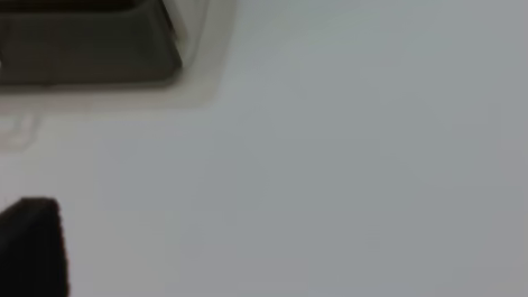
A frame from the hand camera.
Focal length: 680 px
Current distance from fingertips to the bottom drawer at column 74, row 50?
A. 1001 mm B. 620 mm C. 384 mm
C
